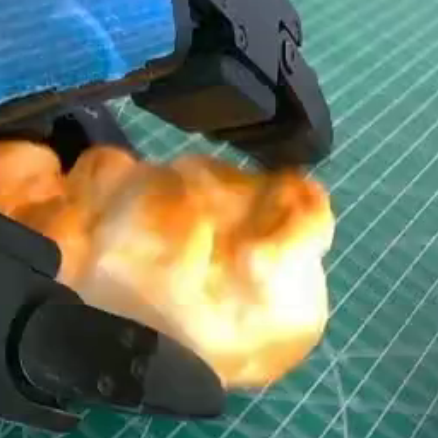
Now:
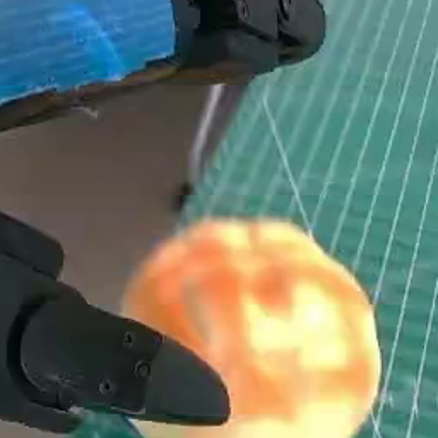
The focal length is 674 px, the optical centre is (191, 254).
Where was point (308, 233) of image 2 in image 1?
hidden
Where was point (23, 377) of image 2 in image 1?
on the gripper
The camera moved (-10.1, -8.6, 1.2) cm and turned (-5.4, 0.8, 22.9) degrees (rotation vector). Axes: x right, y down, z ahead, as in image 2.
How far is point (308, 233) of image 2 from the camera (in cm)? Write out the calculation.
Same point in image 1: hidden, so can't triangulate
Depth by eye: about 24.8 cm
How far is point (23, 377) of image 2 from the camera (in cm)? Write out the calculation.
Same point in image 1: it moves with the camera, so can't triangulate
Depth by eye: about 9.2 cm
